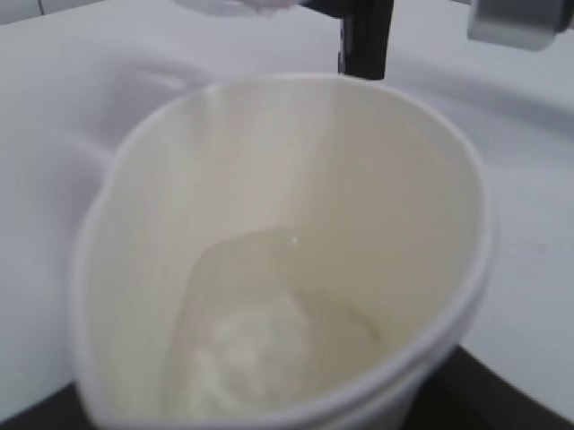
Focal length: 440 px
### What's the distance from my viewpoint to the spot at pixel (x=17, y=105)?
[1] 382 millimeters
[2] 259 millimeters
2

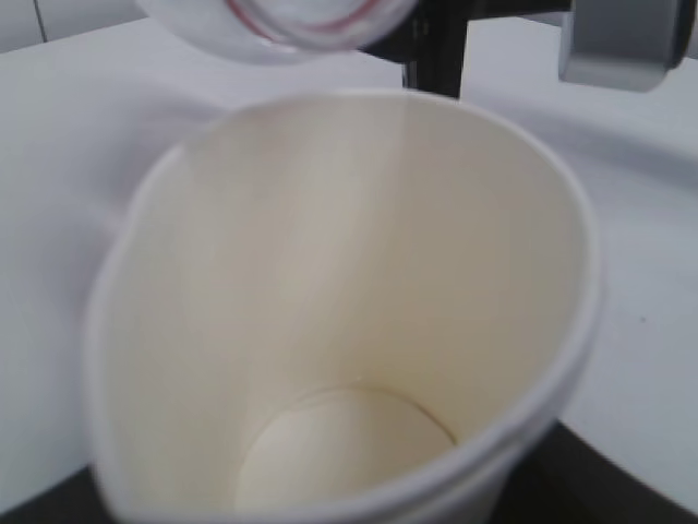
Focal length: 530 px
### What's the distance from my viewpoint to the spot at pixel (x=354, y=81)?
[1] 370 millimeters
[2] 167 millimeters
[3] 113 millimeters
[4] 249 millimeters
1

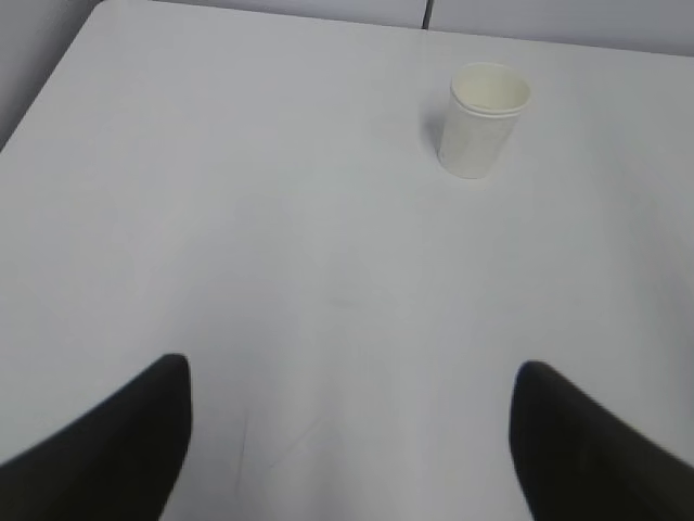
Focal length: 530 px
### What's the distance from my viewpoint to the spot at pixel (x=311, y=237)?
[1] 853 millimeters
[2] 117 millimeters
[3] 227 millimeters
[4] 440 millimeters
4

